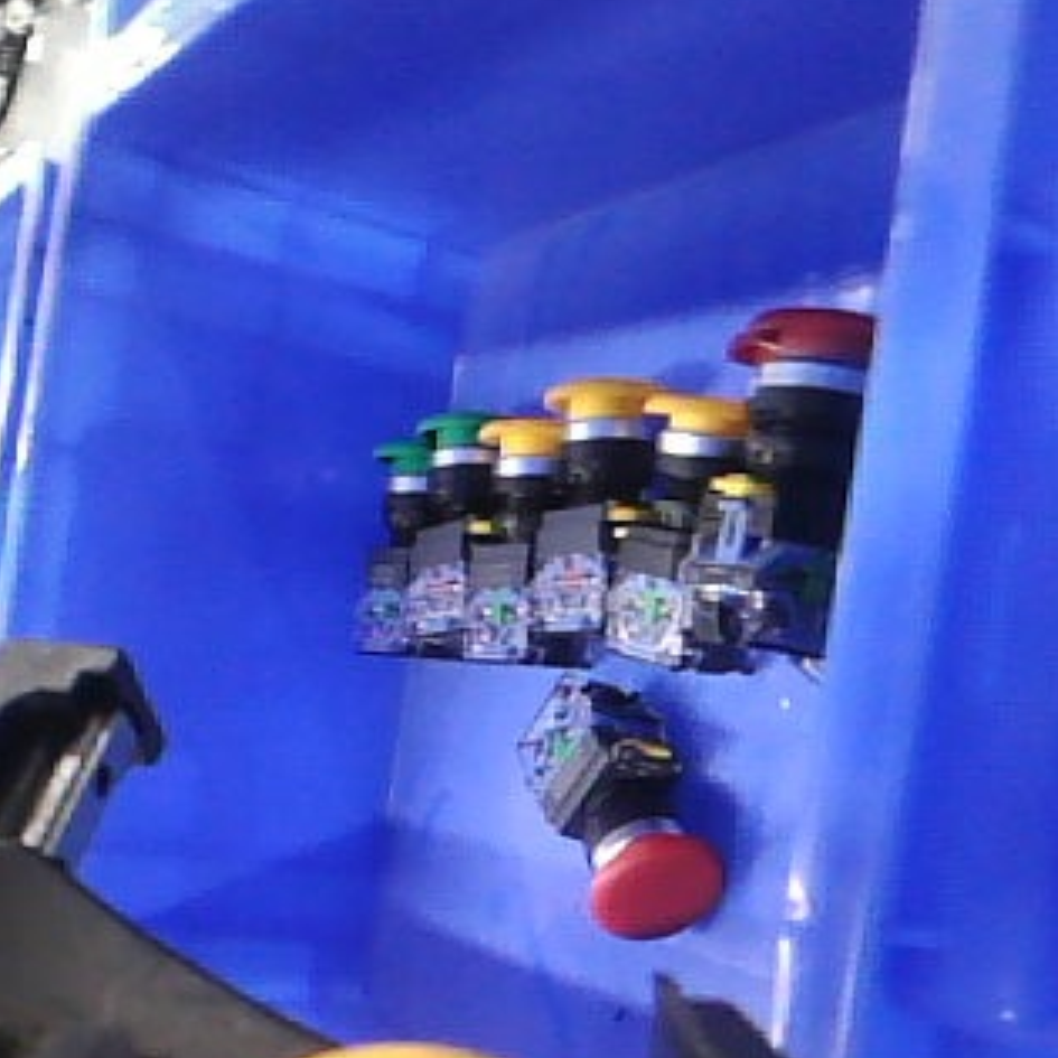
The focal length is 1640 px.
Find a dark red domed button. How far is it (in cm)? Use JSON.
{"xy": [659, 885], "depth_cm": 42.8}
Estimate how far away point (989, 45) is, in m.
0.20
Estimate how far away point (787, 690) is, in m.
0.42
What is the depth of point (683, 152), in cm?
46.9
